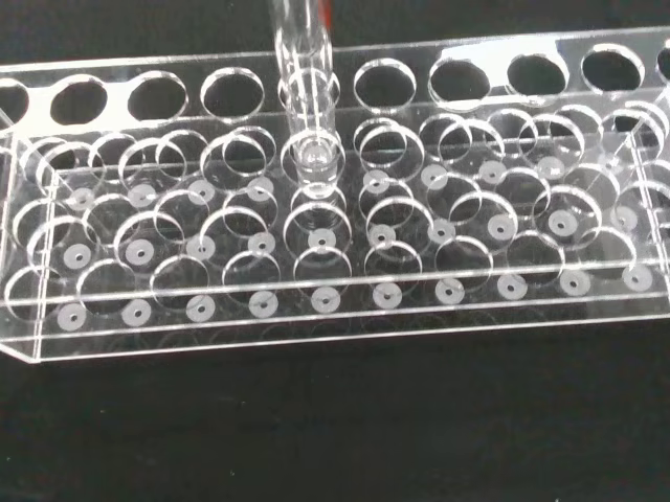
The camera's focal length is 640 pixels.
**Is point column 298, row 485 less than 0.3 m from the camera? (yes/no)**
Yes.

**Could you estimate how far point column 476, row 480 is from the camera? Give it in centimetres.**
22.6 cm.

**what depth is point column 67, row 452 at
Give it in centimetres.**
23.1 cm.

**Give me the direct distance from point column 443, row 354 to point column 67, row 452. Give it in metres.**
0.140 m.

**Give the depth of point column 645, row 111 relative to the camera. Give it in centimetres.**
20.3 cm.

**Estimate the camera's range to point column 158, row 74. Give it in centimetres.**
20.0 cm.

